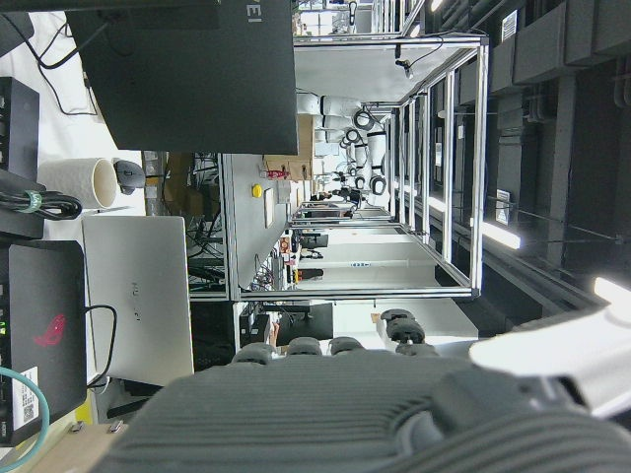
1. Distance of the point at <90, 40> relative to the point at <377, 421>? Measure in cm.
approximately 71.6 cm
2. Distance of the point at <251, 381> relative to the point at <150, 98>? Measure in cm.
approximately 70.9 cm
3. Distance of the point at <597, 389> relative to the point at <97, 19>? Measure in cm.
approximately 71.1 cm
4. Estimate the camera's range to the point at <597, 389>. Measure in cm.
approximately 15.4 cm
